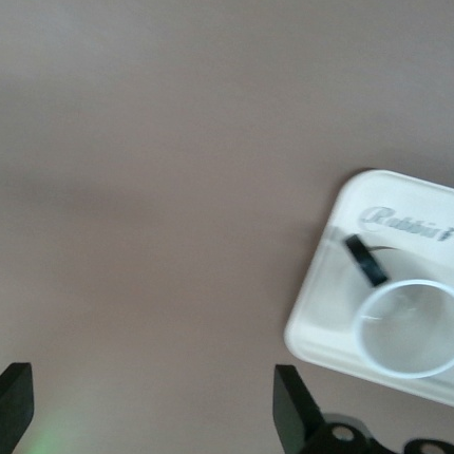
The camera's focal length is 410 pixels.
Prompt: What about the cup at <415, 324>, within 20 inches of the jaw tips? Answer yes or no.
Response: yes

